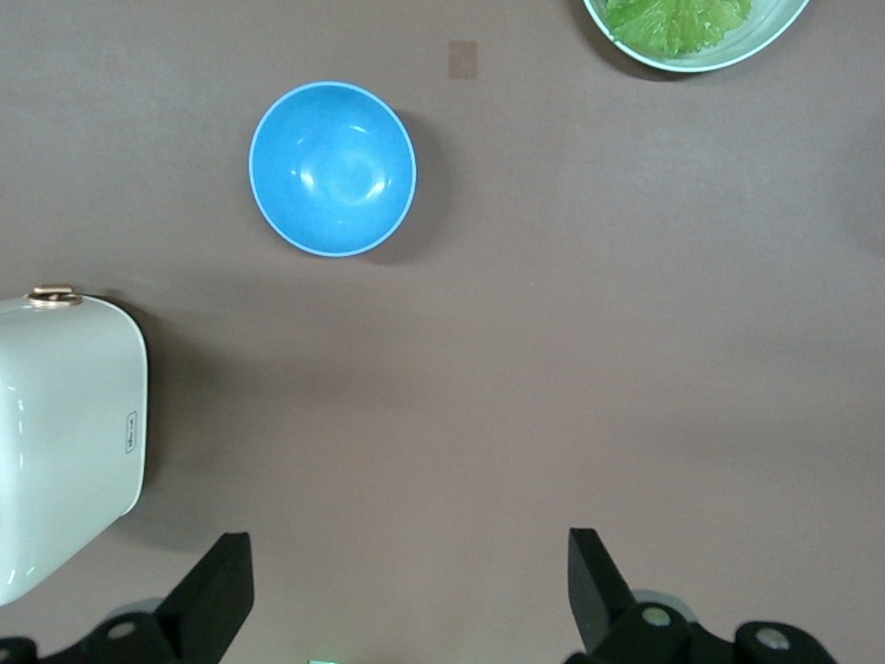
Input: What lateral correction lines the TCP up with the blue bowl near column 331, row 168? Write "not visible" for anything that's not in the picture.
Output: Left 9.2 centimeters
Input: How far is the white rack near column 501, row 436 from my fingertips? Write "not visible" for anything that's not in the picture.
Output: not visible
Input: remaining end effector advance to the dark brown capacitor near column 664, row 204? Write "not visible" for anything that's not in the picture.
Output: not visible
